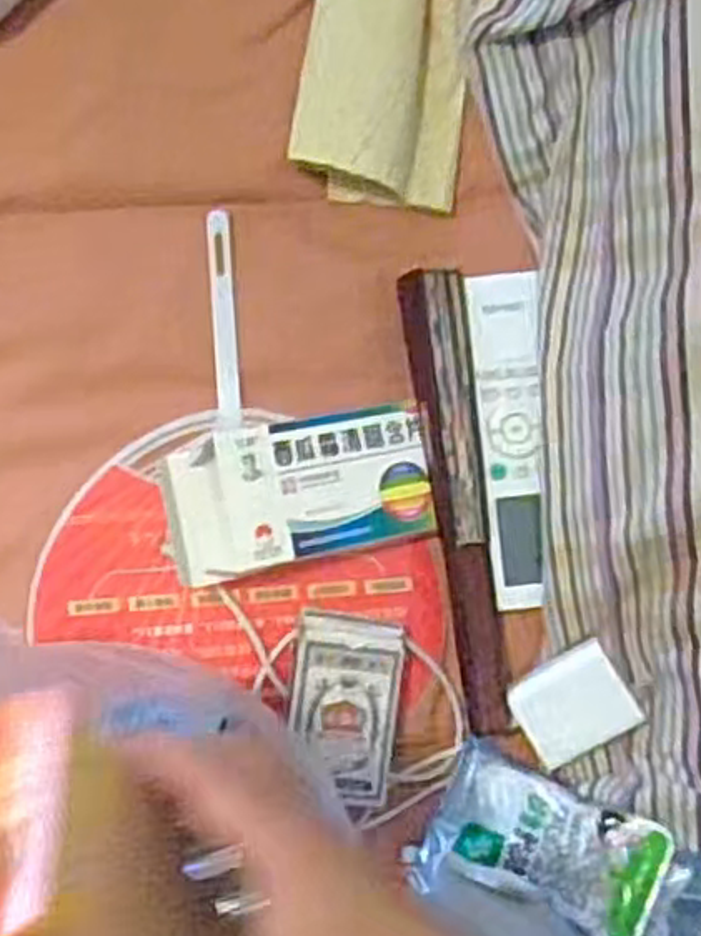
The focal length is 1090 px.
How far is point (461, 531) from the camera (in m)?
0.608
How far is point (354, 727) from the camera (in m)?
0.602
